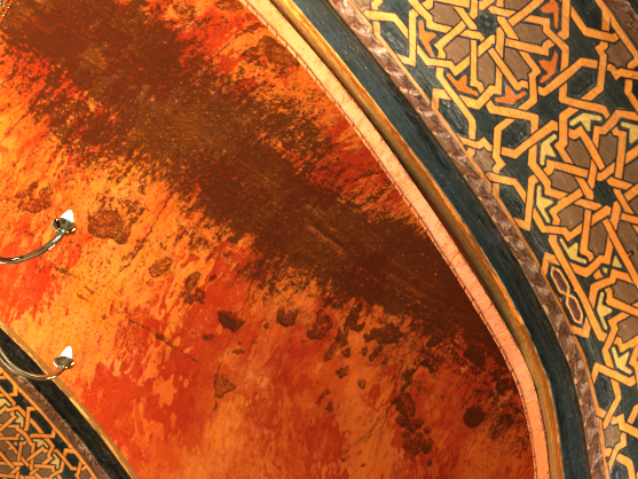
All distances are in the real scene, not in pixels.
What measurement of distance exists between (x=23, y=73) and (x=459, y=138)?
238 cm

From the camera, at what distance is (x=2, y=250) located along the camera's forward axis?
16.2 ft

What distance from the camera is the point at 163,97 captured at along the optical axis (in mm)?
5125

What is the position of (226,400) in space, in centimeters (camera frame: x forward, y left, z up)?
(530, 46, -85)

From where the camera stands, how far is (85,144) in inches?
201

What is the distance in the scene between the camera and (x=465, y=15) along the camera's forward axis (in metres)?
3.31

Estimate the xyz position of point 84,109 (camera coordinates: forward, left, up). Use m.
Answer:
(5.08, 1.09, 0.61)

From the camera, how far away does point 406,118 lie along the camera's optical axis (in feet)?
11.6

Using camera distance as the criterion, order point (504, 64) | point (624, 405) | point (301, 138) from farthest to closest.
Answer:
point (301, 138), point (504, 64), point (624, 405)

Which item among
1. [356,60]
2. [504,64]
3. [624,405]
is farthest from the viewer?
[356,60]

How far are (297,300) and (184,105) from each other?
1.23m

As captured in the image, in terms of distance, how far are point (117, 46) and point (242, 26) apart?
23.9 inches

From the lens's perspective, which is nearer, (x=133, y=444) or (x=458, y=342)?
(x=133, y=444)

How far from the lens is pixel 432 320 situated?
5971mm

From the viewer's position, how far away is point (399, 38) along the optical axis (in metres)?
3.45

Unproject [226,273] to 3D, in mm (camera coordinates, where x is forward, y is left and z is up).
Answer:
(5456, 473, -186)

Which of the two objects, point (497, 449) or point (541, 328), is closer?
point (541, 328)

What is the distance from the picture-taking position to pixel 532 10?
320cm

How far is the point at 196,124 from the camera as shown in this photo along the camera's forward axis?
5209mm

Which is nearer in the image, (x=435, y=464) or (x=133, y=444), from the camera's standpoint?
(x=133, y=444)

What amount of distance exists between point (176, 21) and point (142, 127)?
58 cm

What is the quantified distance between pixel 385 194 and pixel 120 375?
5.42 ft

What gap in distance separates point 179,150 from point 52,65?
0.68 meters
